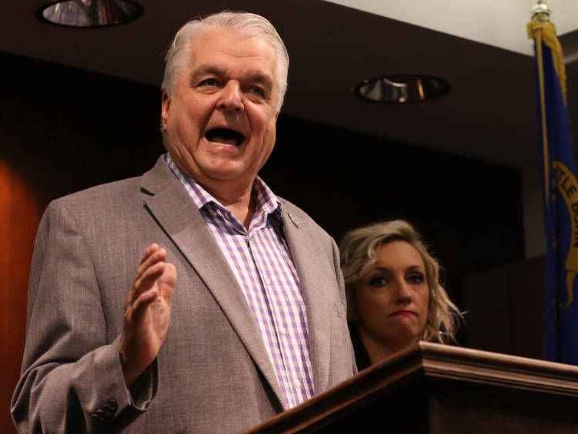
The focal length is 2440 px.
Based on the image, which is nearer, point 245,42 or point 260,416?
point 260,416

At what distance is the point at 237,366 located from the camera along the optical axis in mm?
3977

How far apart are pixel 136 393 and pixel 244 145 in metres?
1.06

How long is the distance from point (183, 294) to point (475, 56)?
6344 mm

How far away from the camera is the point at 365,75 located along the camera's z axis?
1072cm

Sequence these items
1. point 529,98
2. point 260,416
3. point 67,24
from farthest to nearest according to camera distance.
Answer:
1. point 529,98
2. point 67,24
3. point 260,416

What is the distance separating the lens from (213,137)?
465 centimetres

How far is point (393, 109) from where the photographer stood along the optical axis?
11.5 m

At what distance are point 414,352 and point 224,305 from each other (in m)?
1.38

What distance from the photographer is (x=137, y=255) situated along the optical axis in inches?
165

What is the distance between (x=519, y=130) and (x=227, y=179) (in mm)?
7786

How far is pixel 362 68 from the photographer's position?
1055cm

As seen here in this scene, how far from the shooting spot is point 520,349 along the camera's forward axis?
39.8 ft

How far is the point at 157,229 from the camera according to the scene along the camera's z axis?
14.1 ft

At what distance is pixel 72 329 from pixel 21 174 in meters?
5.79

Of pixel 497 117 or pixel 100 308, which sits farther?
pixel 497 117

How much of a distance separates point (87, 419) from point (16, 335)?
5745 mm

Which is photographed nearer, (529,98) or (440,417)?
(440,417)

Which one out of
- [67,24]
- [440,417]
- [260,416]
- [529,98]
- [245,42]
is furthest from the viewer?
[529,98]

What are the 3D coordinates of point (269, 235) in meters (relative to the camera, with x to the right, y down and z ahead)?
(-0.04, 0.04, 4.63)

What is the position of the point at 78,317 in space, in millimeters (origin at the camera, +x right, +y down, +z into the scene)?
(-341, 163, 3943)

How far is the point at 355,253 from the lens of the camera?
8.89m

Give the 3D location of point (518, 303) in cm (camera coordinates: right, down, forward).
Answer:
(115, 43, 1219)
